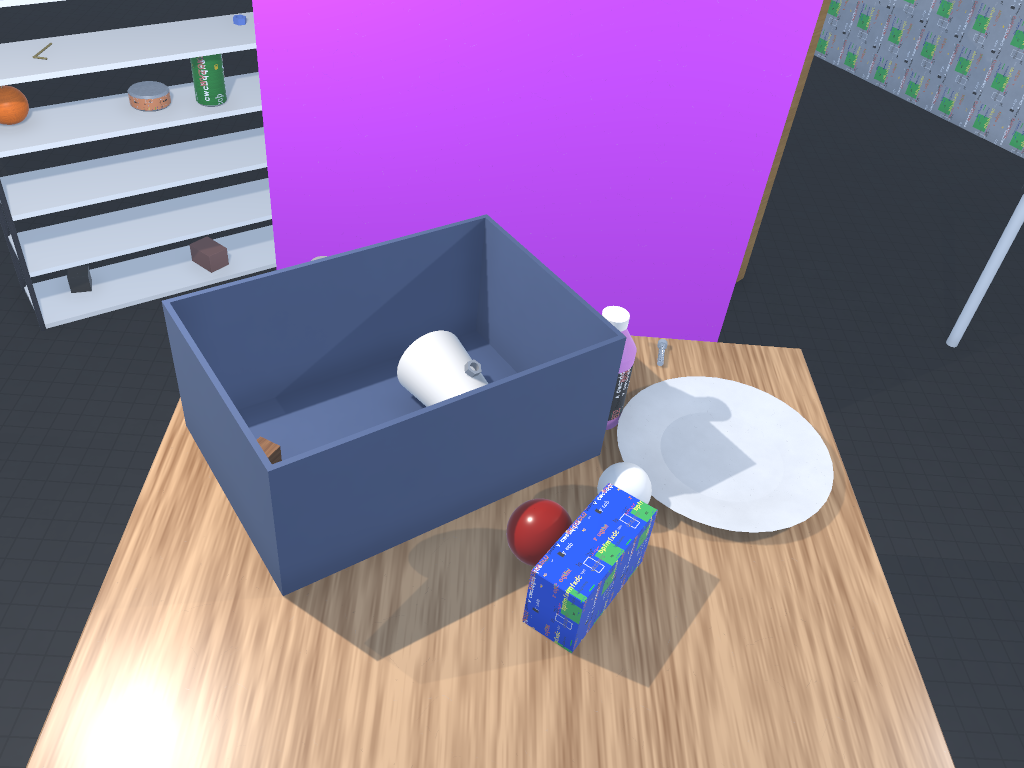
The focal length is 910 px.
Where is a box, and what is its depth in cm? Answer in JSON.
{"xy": [588, 566], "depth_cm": 81.1}
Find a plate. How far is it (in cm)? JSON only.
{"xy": [726, 454], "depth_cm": 104.4}
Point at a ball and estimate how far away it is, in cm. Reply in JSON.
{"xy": [536, 529], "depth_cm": 86.2}
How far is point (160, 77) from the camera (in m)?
3.080
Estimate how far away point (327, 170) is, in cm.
143.5
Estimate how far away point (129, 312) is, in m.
2.133
